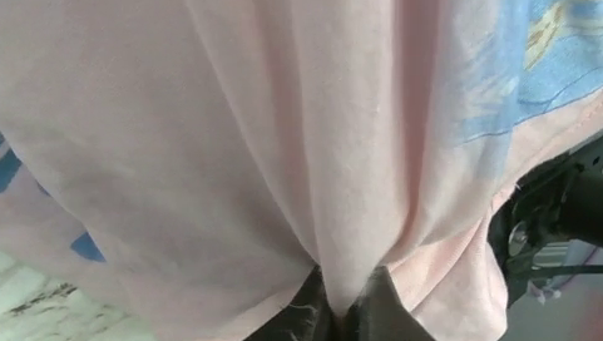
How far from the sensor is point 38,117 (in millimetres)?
152

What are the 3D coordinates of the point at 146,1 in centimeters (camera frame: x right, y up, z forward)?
(-3.5, 3.9, 13.3)

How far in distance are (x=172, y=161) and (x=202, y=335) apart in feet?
0.170

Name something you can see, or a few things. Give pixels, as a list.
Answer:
- pillowcase (217, 84)

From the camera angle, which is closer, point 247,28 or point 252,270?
point 247,28

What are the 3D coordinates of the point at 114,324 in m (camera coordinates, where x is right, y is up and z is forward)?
(-0.068, -0.057, 0.209)

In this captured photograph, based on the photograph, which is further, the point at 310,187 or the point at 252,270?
the point at 252,270

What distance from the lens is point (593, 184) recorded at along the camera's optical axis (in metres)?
0.431

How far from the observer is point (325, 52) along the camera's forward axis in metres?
0.092

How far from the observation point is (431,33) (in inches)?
3.71

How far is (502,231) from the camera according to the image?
392 millimetres

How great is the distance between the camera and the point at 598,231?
0.421 m

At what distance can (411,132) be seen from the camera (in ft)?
0.343

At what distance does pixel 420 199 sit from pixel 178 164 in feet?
0.215

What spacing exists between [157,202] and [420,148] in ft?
0.257

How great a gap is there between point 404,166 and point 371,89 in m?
0.020

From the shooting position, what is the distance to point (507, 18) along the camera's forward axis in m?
0.092

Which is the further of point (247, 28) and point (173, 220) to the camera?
point (173, 220)
